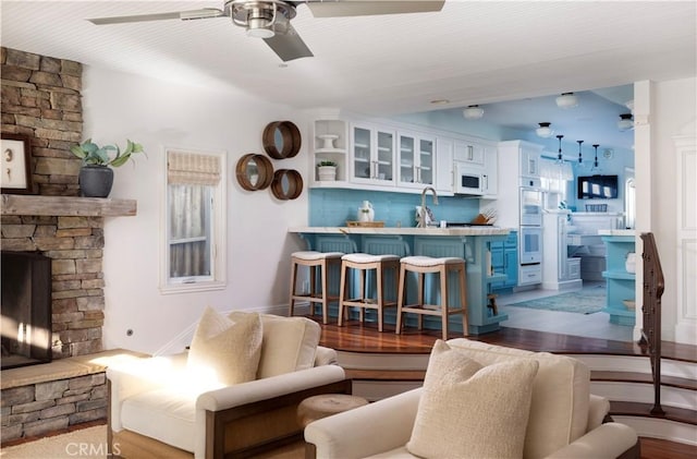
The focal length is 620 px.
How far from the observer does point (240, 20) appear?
8.71ft

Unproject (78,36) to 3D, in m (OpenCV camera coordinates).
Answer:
(-1.88, -1.34, 4.35)

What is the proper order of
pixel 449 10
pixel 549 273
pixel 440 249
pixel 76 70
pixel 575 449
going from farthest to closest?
1. pixel 549 273
2. pixel 440 249
3. pixel 76 70
4. pixel 449 10
5. pixel 575 449

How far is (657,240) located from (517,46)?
234 cm

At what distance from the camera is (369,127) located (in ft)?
24.8

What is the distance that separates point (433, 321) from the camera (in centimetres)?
603

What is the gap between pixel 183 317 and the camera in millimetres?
5879

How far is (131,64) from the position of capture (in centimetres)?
512

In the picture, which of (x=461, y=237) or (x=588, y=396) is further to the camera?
(x=461, y=237)

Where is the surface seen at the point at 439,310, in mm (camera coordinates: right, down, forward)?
(830, 735, 5695)

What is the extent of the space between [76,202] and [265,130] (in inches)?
94.2

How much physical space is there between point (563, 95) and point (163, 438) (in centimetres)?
545

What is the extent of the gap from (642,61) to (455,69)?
141cm

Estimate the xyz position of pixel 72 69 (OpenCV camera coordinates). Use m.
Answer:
(-2.22, -1.29, 5.02)

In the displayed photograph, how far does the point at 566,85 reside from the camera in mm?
5633

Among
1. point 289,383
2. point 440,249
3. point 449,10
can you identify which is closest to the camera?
point 289,383

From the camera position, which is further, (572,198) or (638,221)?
(572,198)

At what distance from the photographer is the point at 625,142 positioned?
11.4 meters

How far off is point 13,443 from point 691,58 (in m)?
5.50

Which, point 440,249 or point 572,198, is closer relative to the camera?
point 440,249

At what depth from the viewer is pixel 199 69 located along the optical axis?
5223 mm

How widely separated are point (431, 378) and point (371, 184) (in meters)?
5.25

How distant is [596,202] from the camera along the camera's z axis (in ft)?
40.2
